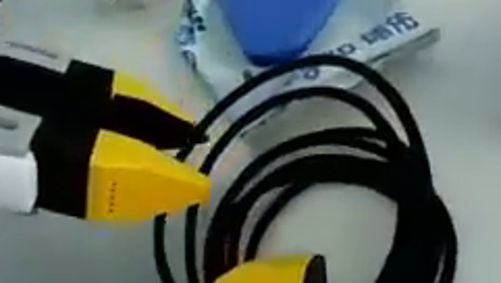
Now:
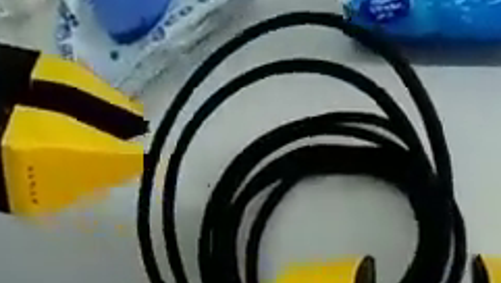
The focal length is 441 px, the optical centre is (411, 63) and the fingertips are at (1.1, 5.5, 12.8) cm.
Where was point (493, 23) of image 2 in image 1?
out of view
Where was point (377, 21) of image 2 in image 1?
out of view
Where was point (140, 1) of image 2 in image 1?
[284, 21]
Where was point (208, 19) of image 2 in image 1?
[376, 64]
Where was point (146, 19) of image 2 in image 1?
[290, 44]
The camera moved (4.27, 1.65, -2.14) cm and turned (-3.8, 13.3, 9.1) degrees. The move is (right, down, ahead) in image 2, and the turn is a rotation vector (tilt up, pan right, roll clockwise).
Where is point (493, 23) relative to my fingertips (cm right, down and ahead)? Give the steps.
Match in image 1: out of view, so can't triangulate
Depth by eye ≈ 19.0 cm
Right of the camera = (x - centre x) × depth / focal length = (493 - 411) × 19.0 / 441 = 3.5 cm
Down from the camera = (y - centre y) × depth / focal length = (23 - 63) × 19.0 / 441 = -1.7 cm
From the fingertips = (right, down, depth) - fingertips = (3.5, -1.7, 19.0) - (1.1, 5.5, 12.8) = (2.4, -7.2, 6.2) cm
Would the fingertips close on that exact spot? no
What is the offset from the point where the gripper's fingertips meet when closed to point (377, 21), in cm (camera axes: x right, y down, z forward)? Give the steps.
Match in image 1: out of view, so can't triangulate
Depth by eye ≈ 19.3 cm
Right of the camera = (x - centre x) × depth / focal length = (377 - 411) × 19.3 / 441 = -1.5 cm
Down from the camera = (y - centre y) × depth / focal length = (21 - 63) × 19.3 / 441 = -1.8 cm
From the fingertips = (right, down, depth) - fingertips = (-1.5, -1.8, 19.3) - (1.1, 5.5, 12.8) = (-2.6, -7.3, 6.5) cm
Would the fingertips close on that exact spot? no
